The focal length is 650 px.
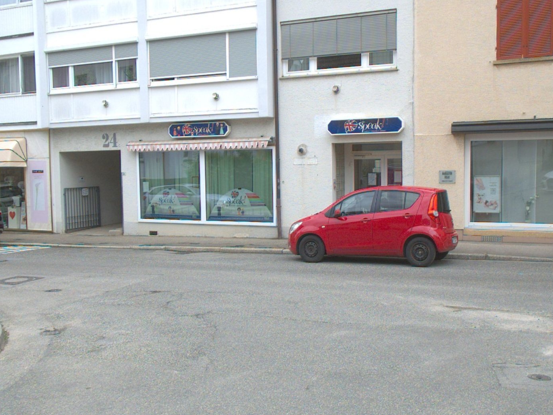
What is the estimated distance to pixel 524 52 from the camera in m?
15.4

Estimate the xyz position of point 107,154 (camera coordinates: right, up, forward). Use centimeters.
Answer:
(-621, 186, 2360)

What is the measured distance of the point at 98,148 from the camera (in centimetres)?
2069

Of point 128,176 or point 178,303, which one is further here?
point 128,176

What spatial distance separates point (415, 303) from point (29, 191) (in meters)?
16.6

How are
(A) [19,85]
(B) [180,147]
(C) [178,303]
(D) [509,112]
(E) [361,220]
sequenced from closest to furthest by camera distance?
(C) [178,303], (E) [361,220], (D) [509,112], (B) [180,147], (A) [19,85]

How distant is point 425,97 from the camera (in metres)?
16.4

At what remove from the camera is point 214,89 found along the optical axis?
1847cm

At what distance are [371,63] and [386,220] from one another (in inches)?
214

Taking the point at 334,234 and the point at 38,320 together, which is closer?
the point at 38,320

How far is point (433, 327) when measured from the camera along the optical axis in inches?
306

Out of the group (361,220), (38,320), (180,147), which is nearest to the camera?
(38,320)

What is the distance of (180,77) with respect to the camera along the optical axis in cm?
1882

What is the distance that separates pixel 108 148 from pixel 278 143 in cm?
595

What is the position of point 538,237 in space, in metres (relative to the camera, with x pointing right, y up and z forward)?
(6.24, -0.68, 15.48)

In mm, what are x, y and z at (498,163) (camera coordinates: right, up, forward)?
(5417, 1024, 15847)

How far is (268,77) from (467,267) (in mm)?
7715

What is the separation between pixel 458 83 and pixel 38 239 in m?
13.7

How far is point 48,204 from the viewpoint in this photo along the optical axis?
2167 cm

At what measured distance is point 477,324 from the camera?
7.86 meters

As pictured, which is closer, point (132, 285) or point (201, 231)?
point (132, 285)

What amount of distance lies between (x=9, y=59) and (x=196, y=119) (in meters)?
7.82

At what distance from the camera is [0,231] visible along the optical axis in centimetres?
1953
